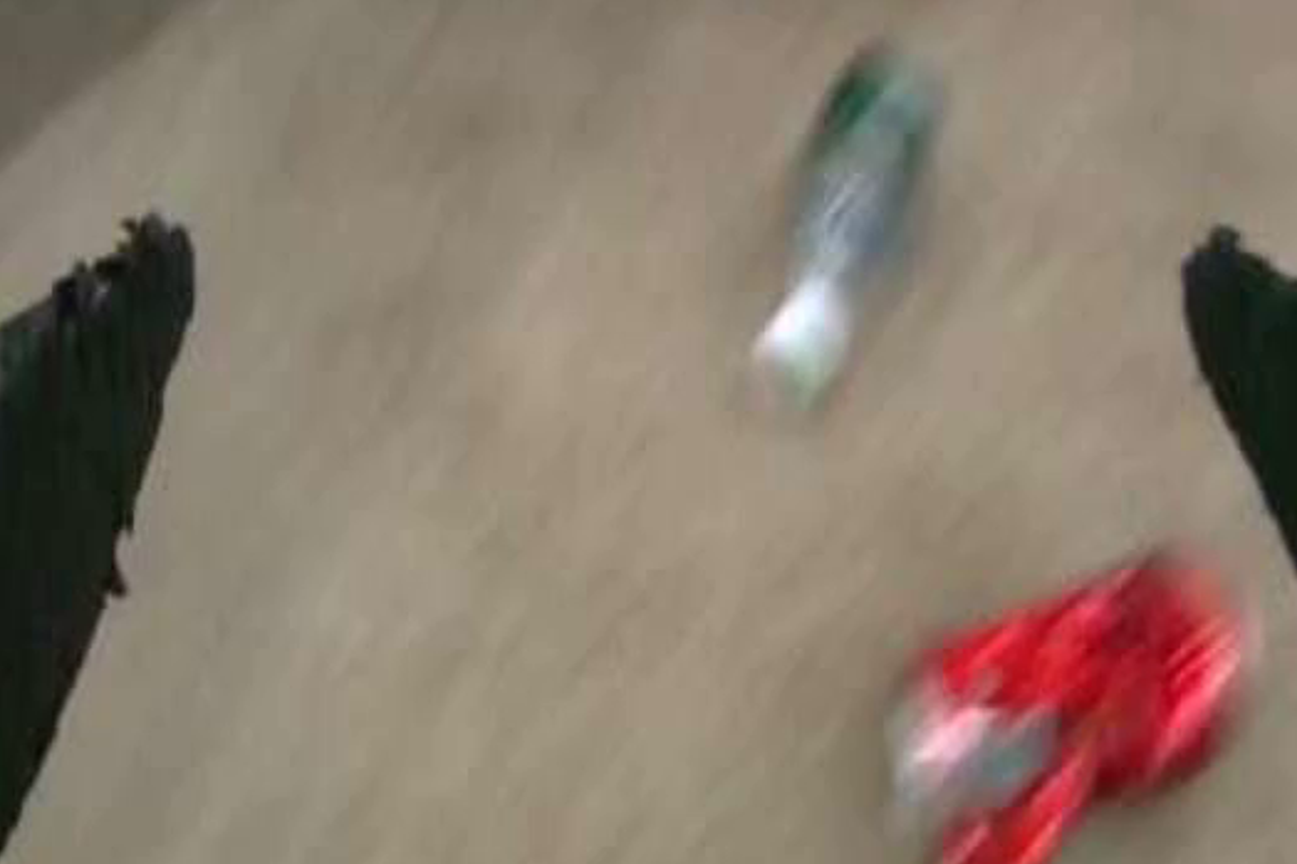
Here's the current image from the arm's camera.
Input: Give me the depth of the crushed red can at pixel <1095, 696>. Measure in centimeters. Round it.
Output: 40 centimeters
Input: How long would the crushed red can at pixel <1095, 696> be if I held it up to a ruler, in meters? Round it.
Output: 0.12 meters
